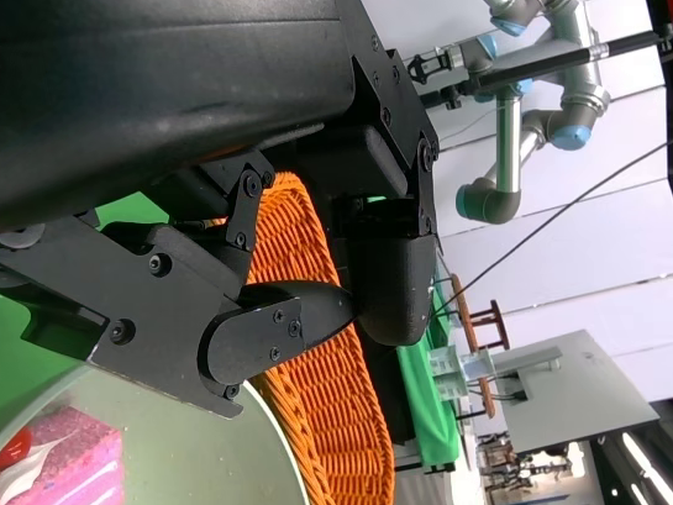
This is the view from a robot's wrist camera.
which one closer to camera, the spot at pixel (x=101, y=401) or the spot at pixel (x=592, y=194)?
spot at pixel (x=101, y=401)
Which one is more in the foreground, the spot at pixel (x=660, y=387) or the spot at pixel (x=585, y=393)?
spot at pixel (x=585, y=393)
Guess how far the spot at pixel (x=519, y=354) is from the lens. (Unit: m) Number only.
1.50
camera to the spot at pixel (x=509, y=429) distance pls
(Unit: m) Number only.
1.26
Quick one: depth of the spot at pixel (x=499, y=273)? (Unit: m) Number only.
1.97
